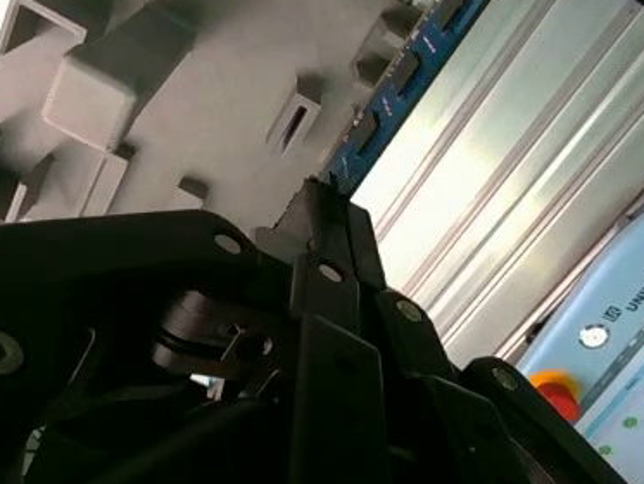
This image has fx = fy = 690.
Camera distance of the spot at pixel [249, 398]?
about 8.8cm
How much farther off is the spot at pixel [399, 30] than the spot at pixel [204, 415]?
about 25.0cm
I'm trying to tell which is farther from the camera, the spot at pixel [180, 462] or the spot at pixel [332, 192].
the spot at pixel [332, 192]
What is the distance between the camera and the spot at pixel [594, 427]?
about 45.1cm
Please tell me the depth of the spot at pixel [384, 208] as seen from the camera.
about 41.1cm
